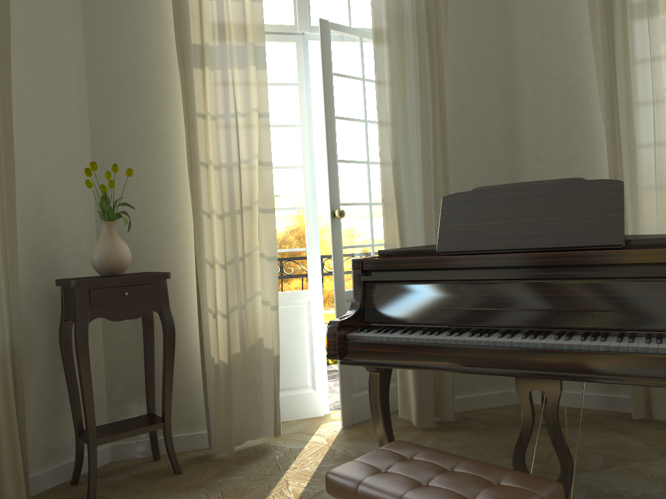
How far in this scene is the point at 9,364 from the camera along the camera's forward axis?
2.73m

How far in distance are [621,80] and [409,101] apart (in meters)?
1.31

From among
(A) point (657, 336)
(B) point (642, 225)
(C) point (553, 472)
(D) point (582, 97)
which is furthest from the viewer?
(D) point (582, 97)

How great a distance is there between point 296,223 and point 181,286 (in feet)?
3.08

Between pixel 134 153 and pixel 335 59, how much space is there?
56.9 inches

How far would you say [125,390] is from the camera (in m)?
3.47

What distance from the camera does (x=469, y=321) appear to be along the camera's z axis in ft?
7.59

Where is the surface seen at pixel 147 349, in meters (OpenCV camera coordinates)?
(-1.08, 0.59, 3.36)

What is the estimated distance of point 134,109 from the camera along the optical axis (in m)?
3.48

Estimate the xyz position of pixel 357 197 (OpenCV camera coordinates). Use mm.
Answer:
(167, -359, 3960)

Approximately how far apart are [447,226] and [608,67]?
1.96 m

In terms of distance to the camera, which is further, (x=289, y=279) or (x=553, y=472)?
(x=289, y=279)

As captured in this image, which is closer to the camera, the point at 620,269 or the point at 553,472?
the point at 620,269

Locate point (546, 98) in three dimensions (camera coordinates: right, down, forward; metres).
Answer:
(1.47, -1.05, 3.99)

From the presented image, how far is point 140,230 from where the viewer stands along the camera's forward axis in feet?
11.4

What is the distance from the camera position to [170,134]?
3.53m

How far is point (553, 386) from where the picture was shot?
2.41 meters

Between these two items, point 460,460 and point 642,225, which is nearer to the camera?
point 460,460

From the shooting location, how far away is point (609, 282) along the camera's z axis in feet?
6.81

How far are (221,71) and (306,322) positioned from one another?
176cm

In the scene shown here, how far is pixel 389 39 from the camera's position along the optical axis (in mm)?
3634

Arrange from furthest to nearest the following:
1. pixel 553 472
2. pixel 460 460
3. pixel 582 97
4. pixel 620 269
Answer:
pixel 582 97
pixel 553 472
pixel 620 269
pixel 460 460

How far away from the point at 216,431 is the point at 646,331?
2.38 metres
